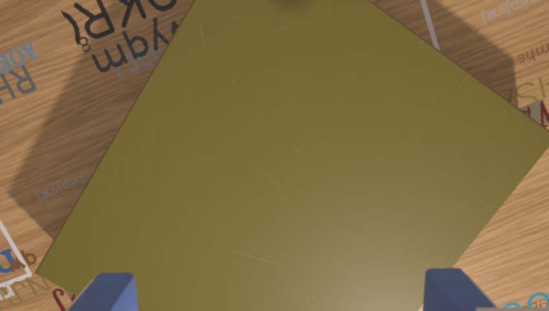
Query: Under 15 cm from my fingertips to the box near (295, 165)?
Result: yes
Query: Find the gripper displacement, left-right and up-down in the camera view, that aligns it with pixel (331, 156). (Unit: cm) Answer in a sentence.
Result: That's 2.3 cm right and 2.7 cm up.
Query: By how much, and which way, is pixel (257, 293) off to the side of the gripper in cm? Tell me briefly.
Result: Should be 1.0 cm left.
